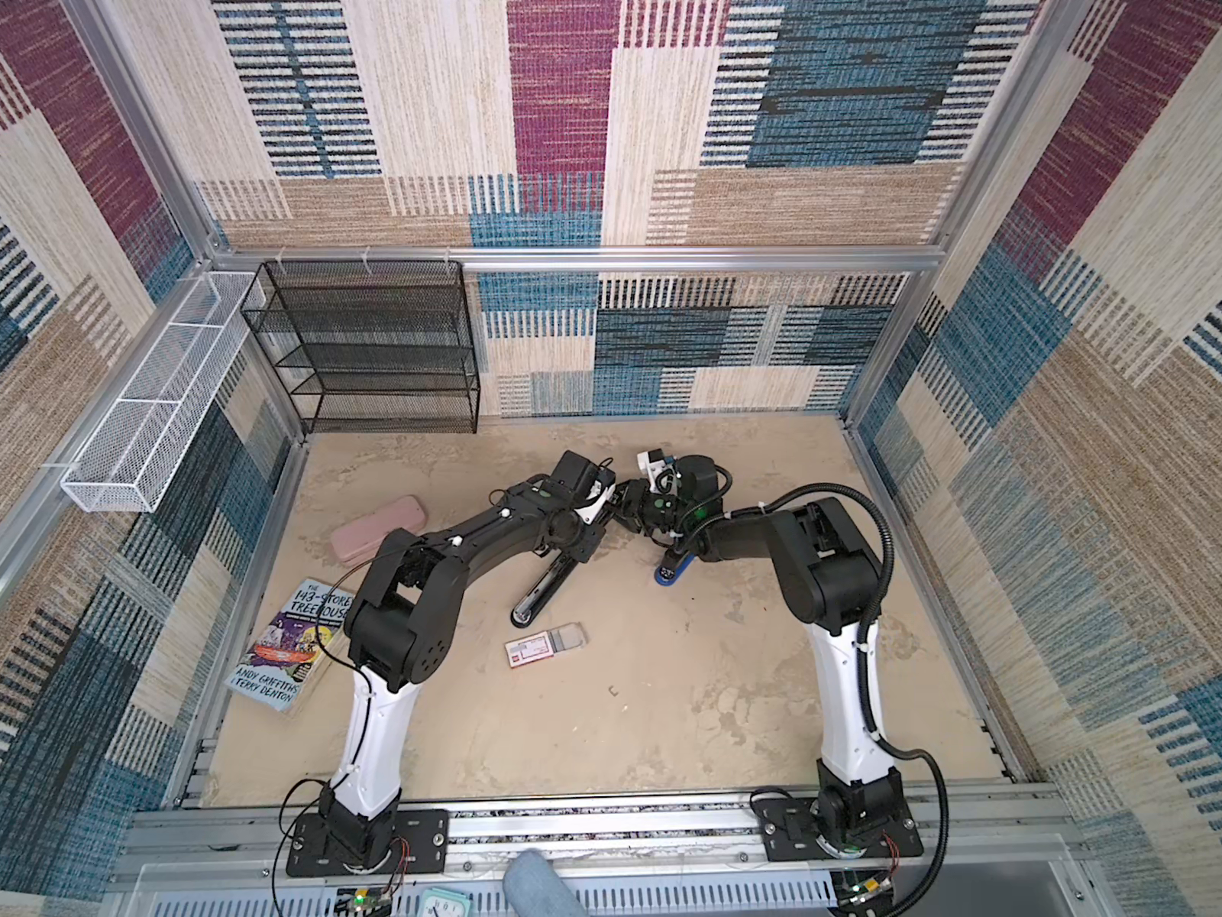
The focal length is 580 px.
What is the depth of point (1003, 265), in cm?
86.5
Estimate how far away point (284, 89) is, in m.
0.779
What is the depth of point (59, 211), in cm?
67.3
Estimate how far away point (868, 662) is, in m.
0.633
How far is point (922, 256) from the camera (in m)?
0.990
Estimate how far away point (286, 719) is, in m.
0.835
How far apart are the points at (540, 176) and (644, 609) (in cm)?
70.4
